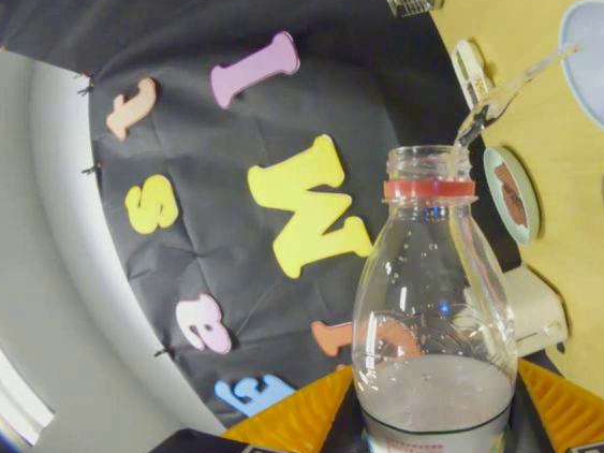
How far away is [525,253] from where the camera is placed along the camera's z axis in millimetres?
578

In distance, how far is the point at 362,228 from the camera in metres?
0.87

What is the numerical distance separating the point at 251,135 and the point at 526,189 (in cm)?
75.0

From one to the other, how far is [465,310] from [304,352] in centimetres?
104.8

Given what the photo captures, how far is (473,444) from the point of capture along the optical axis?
8.4cm

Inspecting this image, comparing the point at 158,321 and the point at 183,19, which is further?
the point at 158,321

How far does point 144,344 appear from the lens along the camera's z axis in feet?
4.96

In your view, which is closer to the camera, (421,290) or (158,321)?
(421,290)

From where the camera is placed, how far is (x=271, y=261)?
101.6cm

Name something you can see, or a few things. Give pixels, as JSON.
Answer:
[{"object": "clear plastic bottle", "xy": [433, 344]}]

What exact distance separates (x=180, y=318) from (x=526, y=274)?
1.18 m

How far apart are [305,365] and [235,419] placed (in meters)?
0.59

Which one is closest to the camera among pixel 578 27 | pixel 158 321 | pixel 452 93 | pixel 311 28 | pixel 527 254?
pixel 578 27

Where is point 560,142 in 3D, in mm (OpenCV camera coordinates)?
(265, -108, 289)

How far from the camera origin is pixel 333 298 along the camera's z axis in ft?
3.14

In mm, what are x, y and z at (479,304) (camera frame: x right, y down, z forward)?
(50, 27, 90)

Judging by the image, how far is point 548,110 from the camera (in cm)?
28.8

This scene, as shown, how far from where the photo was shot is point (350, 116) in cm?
82.7
